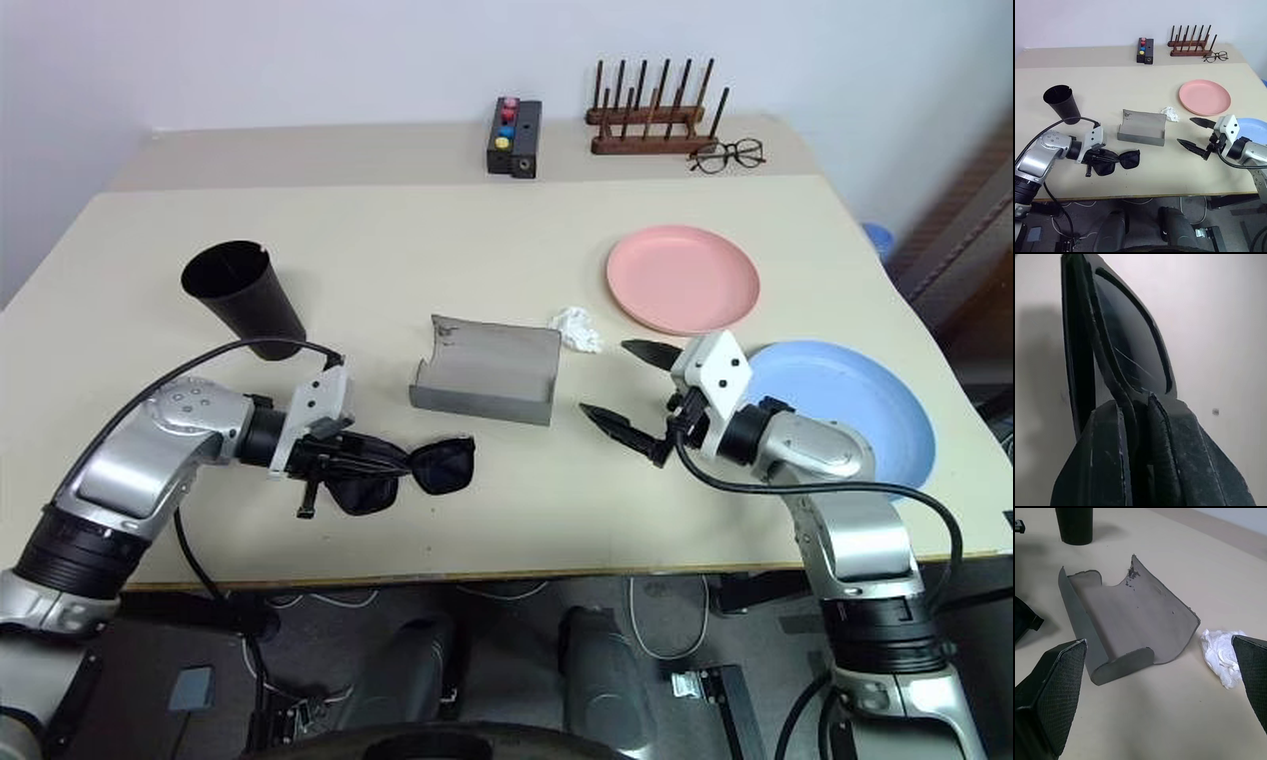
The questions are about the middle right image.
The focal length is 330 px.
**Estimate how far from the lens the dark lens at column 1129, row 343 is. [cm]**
11

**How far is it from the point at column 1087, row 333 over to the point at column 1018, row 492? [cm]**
6

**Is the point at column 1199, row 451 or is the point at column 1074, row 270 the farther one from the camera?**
point at column 1074, row 270

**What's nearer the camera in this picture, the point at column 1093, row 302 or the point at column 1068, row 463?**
point at column 1068, row 463

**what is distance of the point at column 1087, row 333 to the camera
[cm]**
11

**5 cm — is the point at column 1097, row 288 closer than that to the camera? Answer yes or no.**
no

